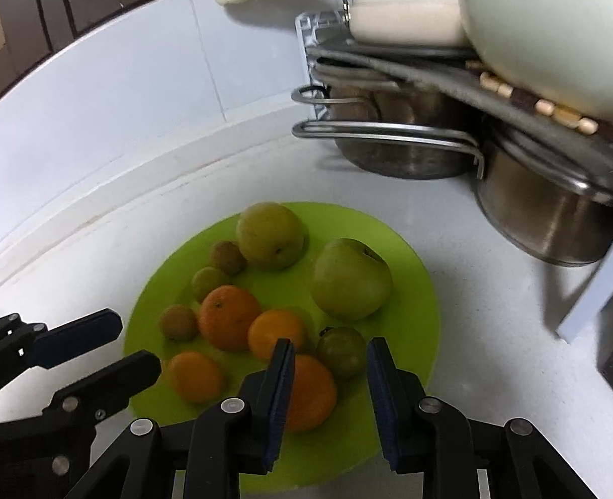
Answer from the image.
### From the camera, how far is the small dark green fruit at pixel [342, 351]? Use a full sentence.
In camera coordinates, the small dark green fruit at pixel [342, 351] has a depth of 158mm.

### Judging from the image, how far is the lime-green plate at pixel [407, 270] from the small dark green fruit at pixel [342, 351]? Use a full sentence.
The lime-green plate at pixel [407, 270] and the small dark green fruit at pixel [342, 351] are 74mm apart.

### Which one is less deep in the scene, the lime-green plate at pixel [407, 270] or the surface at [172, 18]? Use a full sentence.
For the lime-green plate at pixel [407, 270] versus the surface at [172, 18], closer to the camera is the lime-green plate at pixel [407, 270].

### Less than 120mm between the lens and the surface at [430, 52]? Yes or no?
no

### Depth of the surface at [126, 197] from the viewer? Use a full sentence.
Looking through the camera, the surface at [126, 197] is about 387mm away.

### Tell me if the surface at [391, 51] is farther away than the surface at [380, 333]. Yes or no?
yes

